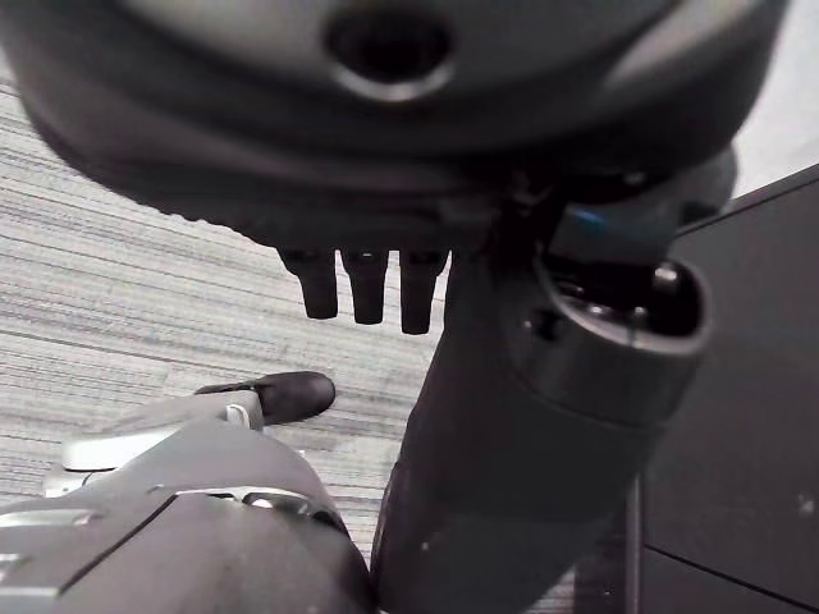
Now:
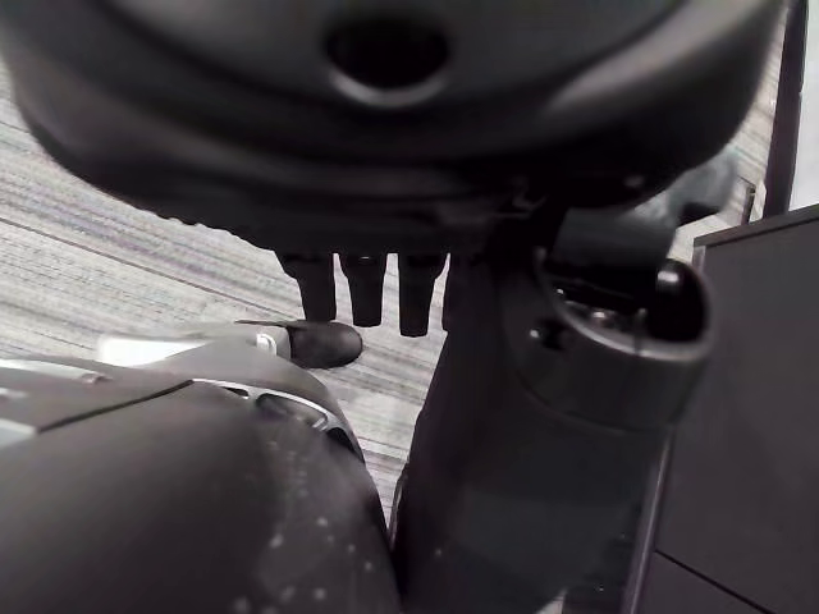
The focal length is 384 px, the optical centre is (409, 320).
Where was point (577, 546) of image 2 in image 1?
on the gripper
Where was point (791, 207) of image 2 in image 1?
out of view
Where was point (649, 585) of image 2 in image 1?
on the gripper
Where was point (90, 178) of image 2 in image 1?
on the gripper
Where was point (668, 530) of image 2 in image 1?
on the gripper
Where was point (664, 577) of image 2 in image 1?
on the gripper
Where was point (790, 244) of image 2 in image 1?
out of view
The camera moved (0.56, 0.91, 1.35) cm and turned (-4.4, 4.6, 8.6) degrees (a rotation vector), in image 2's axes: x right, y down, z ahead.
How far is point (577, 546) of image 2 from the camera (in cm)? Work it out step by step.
Same point in image 1: it moves with the camera, so can't triangulate
Estimated depth ≈ 6.7 cm
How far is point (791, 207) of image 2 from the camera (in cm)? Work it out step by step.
Same point in image 1: out of view, so can't triangulate
Estimated depth ≈ 49.5 cm
